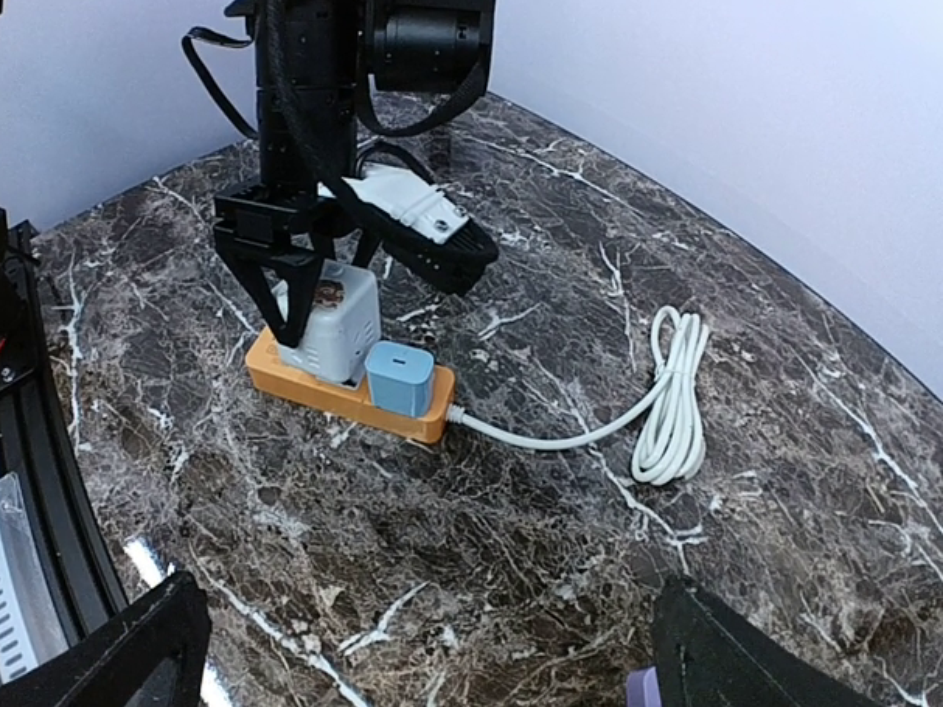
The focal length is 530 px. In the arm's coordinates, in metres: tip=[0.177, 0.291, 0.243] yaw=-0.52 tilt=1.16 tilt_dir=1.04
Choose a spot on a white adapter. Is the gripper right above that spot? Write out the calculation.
White adapter: pixel (344, 320)
Going straight down, the gripper lands at: (423, 691)
Error right in the picture ≈ -0.051 m
Error up in the picture ≈ 0.197 m
Picture right, in the arm's axes = (cos(yaw), sin(yaw)) = (cos(-0.52), sin(-0.52)) = (0.868, -0.497)
Picture up, in the arm's axes = (-sin(yaw), cos(yaw)) = (0.497, 0.868)
Move = error right × picture right + error up × picture up = -0.051 × (0.868, -0.497) + 0.197 × (0.497, 0.868) = (0.054, 0.196) m
Target = tip + move = (0.177, 0.291) + (0.054, 0.196) = (0.231, 0.487) m
Length of the move = √(0.054² + 0.196²) = 0.203 m
Lined up (within 0.02 m)? 0.203 ≥ 0.02, so no
